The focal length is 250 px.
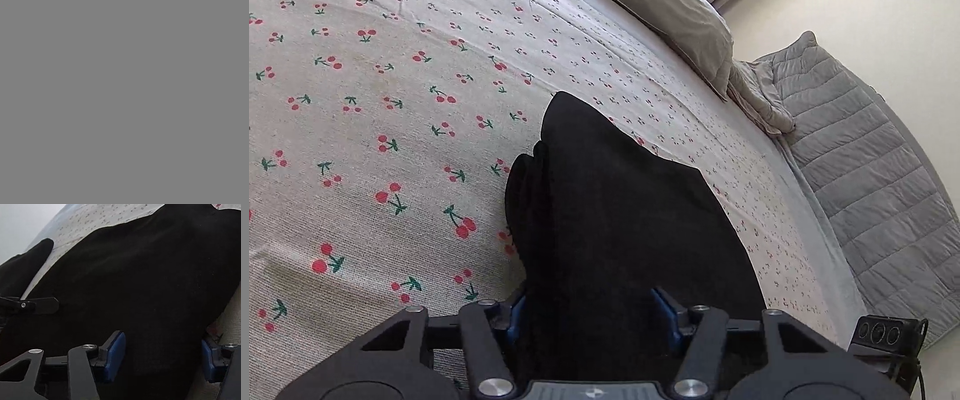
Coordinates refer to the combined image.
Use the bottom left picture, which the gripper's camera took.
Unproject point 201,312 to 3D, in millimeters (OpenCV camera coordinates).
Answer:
(43, 6, 127)

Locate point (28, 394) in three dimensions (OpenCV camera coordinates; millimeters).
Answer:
(-27, 27, 65)

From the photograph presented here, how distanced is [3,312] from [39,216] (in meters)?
1.50

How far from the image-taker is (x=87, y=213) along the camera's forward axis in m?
0.61

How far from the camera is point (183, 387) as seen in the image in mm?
119

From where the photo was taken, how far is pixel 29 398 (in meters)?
0.06

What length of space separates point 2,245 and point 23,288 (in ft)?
3.39

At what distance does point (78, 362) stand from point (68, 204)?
959mm

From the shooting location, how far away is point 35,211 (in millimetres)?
1506

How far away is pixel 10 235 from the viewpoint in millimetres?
1414

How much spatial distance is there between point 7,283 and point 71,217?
0.972 feet

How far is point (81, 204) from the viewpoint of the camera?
762 mm

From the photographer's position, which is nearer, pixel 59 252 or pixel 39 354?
pixel 39 354

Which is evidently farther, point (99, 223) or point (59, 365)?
point (99, 223)

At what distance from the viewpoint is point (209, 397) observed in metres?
0.11

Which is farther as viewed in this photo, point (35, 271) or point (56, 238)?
point (56, 238)

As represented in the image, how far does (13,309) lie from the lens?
0.22 m
